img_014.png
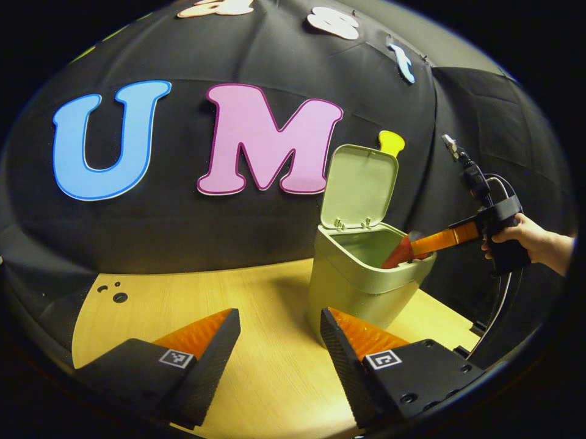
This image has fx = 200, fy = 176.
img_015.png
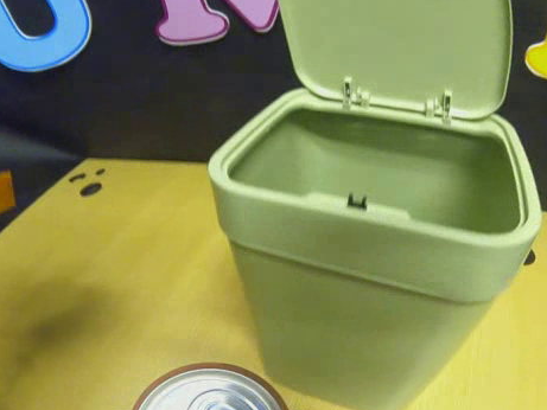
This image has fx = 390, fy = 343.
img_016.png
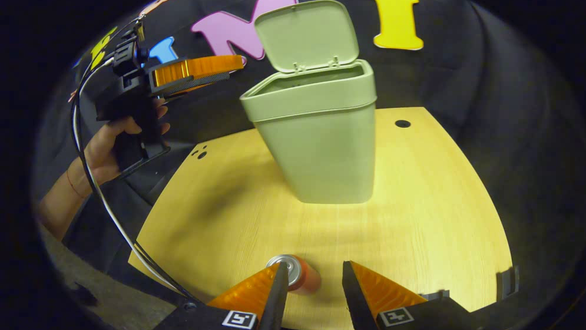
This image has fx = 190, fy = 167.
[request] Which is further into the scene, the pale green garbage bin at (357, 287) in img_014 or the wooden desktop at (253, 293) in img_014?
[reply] wooden desktop
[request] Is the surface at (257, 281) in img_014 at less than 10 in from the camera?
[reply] Nope.
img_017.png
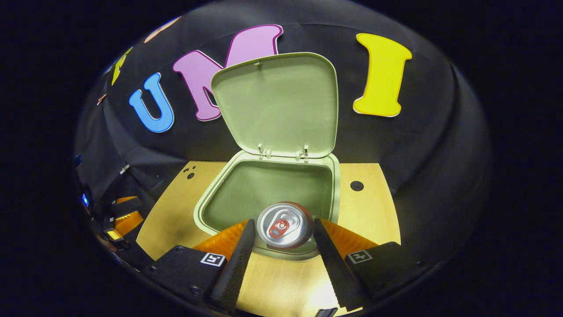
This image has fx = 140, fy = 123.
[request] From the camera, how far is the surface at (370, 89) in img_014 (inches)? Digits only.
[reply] 17.8
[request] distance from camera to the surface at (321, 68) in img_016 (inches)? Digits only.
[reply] 13.8
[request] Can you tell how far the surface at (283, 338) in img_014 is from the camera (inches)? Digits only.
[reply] 14.4
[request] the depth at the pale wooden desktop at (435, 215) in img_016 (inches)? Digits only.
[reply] 10.4
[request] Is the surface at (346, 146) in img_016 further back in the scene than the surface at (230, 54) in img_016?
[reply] Nope.
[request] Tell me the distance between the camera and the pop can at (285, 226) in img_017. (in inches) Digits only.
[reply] 5.0
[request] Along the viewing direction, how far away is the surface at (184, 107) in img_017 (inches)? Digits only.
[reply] 15.0
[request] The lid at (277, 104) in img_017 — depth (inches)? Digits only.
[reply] 7.3
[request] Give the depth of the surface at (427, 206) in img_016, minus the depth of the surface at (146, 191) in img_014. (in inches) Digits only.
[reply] -2.4
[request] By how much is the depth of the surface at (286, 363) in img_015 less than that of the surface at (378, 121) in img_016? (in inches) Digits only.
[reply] 10.1
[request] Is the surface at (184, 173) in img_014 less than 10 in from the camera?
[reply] Nope.
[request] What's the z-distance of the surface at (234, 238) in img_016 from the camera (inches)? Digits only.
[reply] 15.3
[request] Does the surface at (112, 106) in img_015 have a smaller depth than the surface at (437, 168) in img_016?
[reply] Nope.
